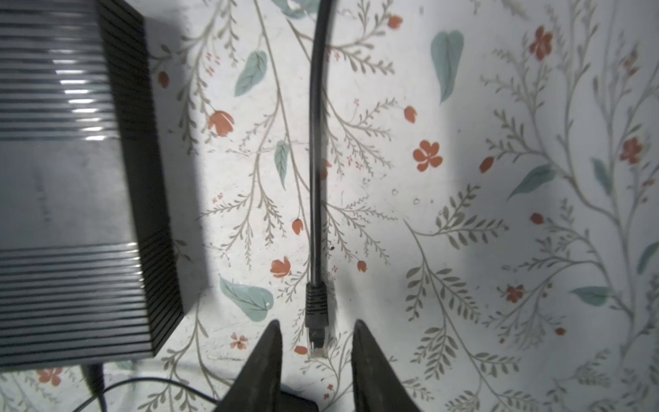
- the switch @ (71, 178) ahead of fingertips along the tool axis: 2.1 cm
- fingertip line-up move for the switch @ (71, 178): 9.2 cm left and 5.5 cm up
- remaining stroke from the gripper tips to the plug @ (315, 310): 2.8 cm
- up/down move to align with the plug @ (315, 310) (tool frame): 2.2 cm down
